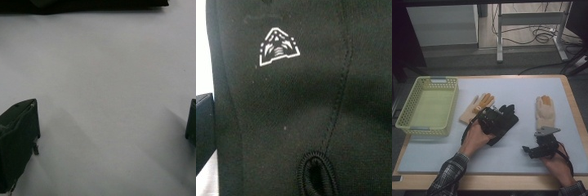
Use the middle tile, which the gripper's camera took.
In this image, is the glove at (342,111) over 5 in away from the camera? Nope
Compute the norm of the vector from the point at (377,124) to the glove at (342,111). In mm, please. Approximately 13 mm.
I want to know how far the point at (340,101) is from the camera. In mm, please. Close to 75 mm.
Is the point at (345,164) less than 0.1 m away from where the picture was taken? Yep
